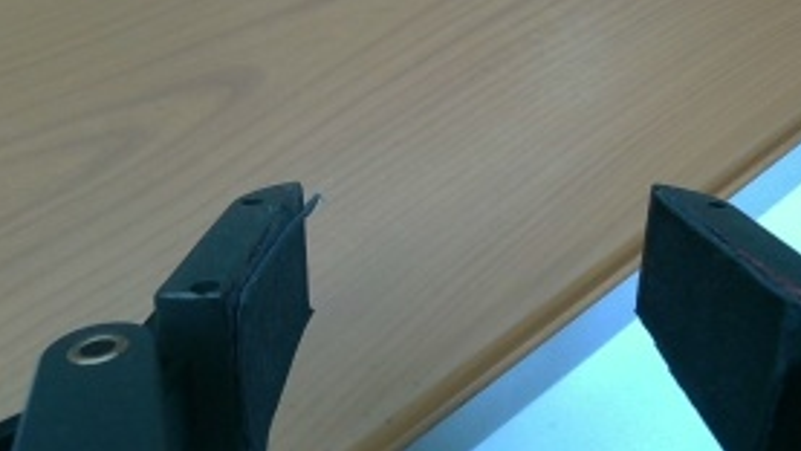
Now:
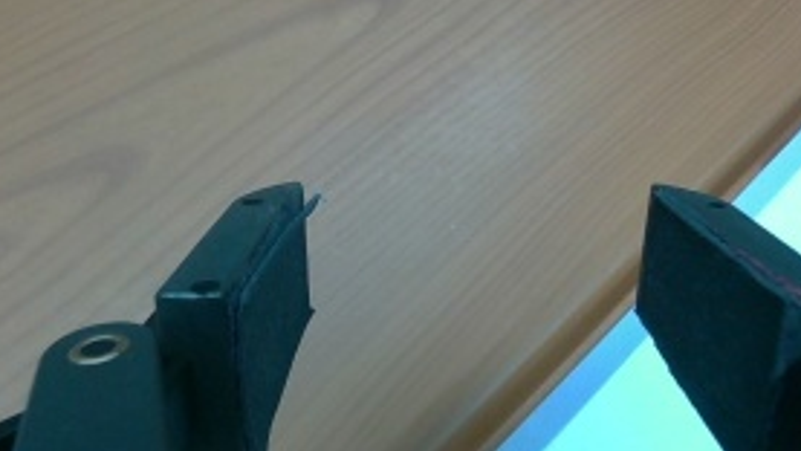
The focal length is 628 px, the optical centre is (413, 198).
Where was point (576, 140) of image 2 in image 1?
[646, 94]
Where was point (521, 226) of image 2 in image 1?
[590, 162]
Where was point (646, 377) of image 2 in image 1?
hidden
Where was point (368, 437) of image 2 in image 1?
[443, 319]
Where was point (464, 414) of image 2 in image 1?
[528, 309]
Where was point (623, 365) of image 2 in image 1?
hidden
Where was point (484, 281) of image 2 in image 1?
[553, 203]
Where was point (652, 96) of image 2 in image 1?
[719, 63]
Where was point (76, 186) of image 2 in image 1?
[204, 96]
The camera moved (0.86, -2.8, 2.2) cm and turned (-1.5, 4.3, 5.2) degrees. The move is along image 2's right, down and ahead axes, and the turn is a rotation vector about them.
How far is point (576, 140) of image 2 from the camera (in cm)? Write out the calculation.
In image 1: (646, 94)
Lens distortion: small
With the camera's turn undone = (646, 94) rotated by (1.5, -4.3, -5.2) degrees = (584, 62)
Disparity in y = 62 − 140 = -78 px
Pixels from centre = 62 − 198 = -136 px
Depth = (focal length × move down − pixels from centre × move ahead) / disparity = (628 × (-2.8) − (-136) × 2.2) / (-78) = (-1758.4 − (-299.2)) / (-78) = -1459.2 / (-78) = 18.7 cm
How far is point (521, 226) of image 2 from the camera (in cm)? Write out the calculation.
In image 1: (590, 162)
Lens distortion: small
With the camera's turn undone = (590, 162) rotated by (1.5, -4.3, -5.2) degrees = (536, 133)
Disparity in y = 133 − 226 = -93 px
Pixels from centre = 133 − 198 = -65 px
Depth = (focal length × move down − pixels from centre × move ahead) / disparity = (628 × (-2.8) − (-65) × 2.2) / (-93) = (-1758.4 − (-143)) / (-93) = -1615.4 / (-93) = 17.4 cm
